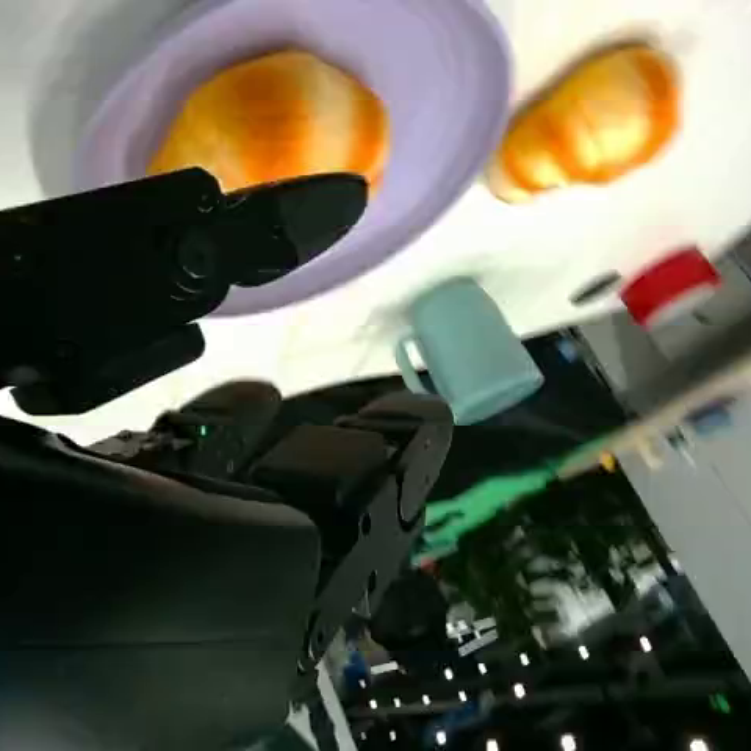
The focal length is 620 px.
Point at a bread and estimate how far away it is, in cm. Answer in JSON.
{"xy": [282, 116], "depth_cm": 20.5}
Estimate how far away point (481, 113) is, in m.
0.28
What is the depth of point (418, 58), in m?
0.25
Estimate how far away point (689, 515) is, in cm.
227.3
